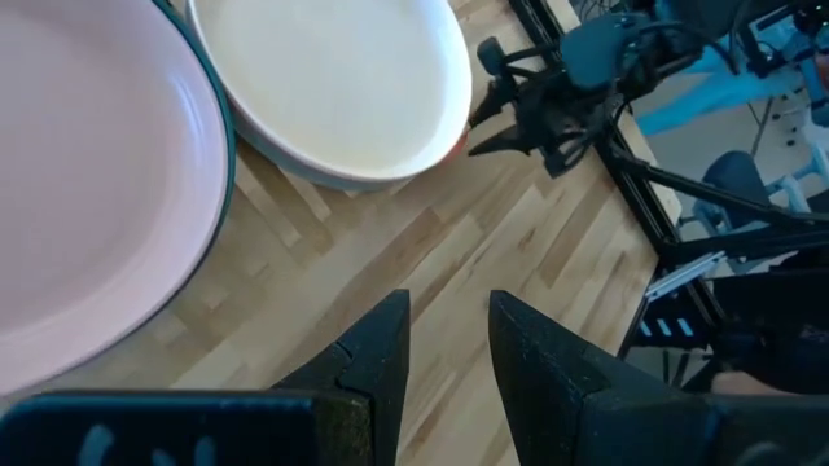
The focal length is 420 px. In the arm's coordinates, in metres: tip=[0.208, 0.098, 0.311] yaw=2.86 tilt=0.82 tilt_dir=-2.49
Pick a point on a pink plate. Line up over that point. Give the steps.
Pink plate: pixel (113, 137)
Where the gripper would land: (232, 342)
Offset right in the picture ≈ -0.095 m
Offset up in the picture ≈ 0.089 m
Picture right, in the arm's axes = (cos(yaw), sin(yaw)) = (cos(2.86), sin(2.86)) = (-0.961, 0.278)
Picture up, in the arm's axes = (-sin(yaw), cos(yaw)) = (-0.278, -0.961)
Move = offset right × picture right + offset up × picture up = -0.095 × (-0.961, 0.278) + 0.089 × (-0.278, -0.961) = (0.067, -0.112) m
Goal = tip + move = (0.208, 0.098) + (0.067, -0.112) = (0.275, -0.014) m
Distance to move = √(0.067² + (-0.112)²) = 0.131 m
Lined up before moving (within 0.02 m)? 0.131 ≥ 0.02, so no
